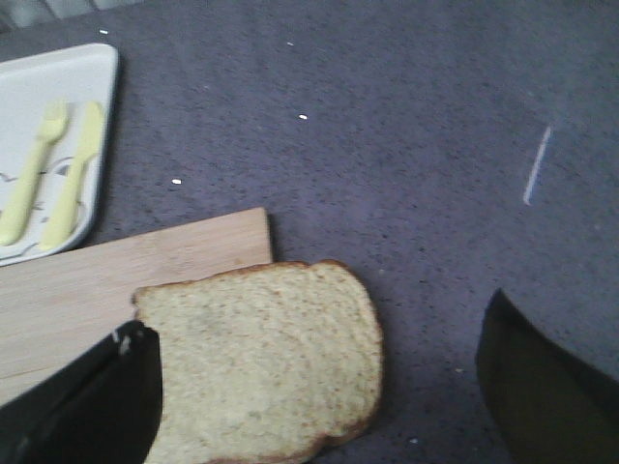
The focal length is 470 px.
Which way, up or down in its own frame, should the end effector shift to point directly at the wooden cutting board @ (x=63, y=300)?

Down

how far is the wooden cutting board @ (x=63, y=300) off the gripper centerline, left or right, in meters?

0.171 meters to the left

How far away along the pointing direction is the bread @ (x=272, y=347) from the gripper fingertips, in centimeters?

Approximately 13.2 centimeters

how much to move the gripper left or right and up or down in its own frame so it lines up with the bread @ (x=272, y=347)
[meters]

0.022 meters to the left / 0.093 meters down

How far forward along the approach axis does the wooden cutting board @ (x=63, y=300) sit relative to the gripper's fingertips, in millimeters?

Approximately 195 millimeters

